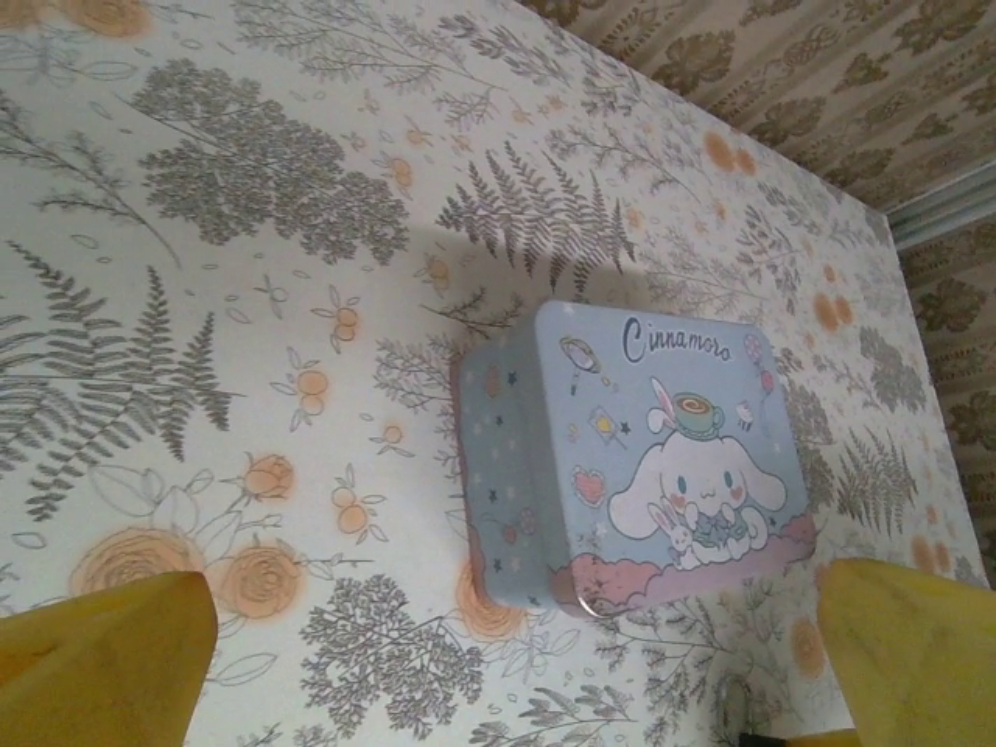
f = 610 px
So how far away from us is the pale blue Cinnamoroll tin in this picture? Tell me briefly. Answer: The pale blue Cinnamoroll tin sits 26.1 centimeters from the camera.
To pick up the pale blue Cinnamoroll tin, how wide is it across? Tell me briefly. Answer: The real-world width of the pale blue Cinnamoroll tin is close to 12.7 centimeters.
